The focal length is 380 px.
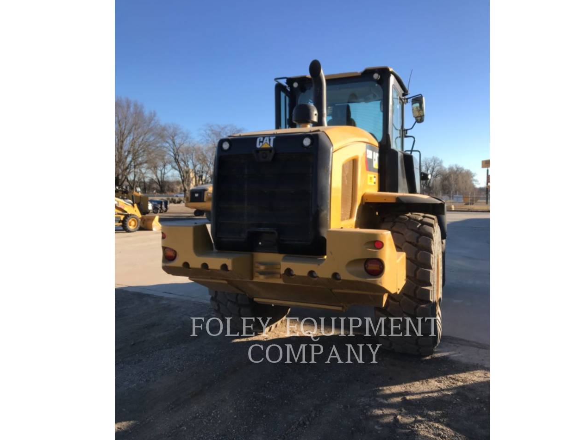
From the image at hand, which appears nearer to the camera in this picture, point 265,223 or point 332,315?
point 265,223

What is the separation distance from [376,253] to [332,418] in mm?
1251

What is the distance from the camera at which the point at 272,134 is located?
10.3ft

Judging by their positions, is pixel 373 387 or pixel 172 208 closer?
pixel 373 387

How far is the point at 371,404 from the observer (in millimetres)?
2942

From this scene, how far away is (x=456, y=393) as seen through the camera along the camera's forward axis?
120 inches

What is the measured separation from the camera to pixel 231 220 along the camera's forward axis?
321 centimetres

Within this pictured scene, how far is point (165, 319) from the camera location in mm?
5012

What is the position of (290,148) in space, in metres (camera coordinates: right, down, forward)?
(-0.02, -0.57, 3.01)

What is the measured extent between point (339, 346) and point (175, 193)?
176 ft

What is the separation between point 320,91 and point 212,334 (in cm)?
294

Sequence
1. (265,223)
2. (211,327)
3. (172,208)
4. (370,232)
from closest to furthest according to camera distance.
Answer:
1. (370,232)
2. (265,223)
3. (211,327)
4. (172,208)

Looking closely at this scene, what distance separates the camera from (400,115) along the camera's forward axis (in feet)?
15.4

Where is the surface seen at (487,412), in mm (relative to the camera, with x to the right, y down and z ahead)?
(1410, 1403, 2774)

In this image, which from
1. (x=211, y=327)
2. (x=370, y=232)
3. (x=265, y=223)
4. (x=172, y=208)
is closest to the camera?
(x=370, y=232)

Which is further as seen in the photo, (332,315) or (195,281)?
(332,315)

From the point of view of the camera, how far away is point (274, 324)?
177 inches

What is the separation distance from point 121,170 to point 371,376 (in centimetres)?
4166

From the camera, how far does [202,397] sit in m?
3.11

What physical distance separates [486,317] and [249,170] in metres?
3.71

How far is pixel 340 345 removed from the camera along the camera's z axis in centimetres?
411

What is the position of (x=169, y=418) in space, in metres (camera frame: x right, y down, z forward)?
(-0.91, 1.45, 2.85)

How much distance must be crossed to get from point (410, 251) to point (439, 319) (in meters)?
0.78
